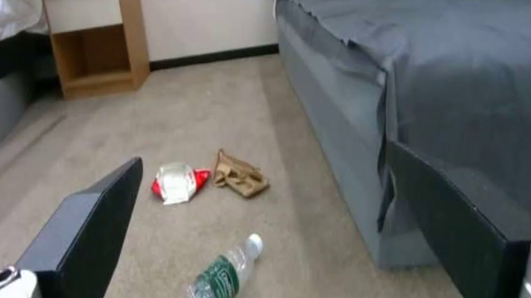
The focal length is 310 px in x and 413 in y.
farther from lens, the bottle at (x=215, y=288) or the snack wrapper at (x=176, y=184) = snack wrapper
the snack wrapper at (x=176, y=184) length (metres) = 0.117
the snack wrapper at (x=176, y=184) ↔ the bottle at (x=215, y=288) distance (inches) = 14.0
